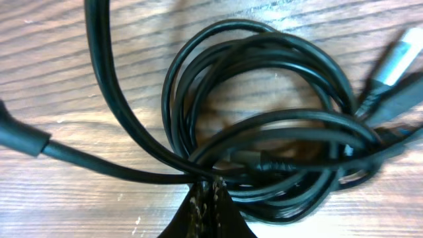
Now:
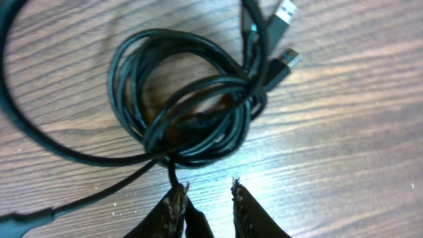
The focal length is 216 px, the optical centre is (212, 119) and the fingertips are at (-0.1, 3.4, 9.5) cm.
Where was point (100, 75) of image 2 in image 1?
[150, 61]
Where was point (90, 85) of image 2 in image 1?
[136, 72]
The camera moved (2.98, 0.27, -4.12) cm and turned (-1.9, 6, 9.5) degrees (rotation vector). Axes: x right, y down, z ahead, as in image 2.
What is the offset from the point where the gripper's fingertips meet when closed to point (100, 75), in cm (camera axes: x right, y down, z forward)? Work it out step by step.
Same point in image 1: (150, 61)
Lens distortion: small, but the point shifts too little to triangulate reliably
Depth by eye ≈ 15.6 cm
Right of the camera = (x - centre x) * depth / focal length = (100 - 212) * 15.6 / 216 = -8.1 cm
Down from the camera = (y - centre y) * depth / focal length = (75 - 119) * 15.6 / 216 = -3.2 cm
Offset = (right, down, depth) - fingertips = (-8.1, -3.2, 15.6) - (-0.1, 3.4, 9.5) = (-8.0, -6.6, 6.1) cm
Would the fingertips close on that exact spot? no
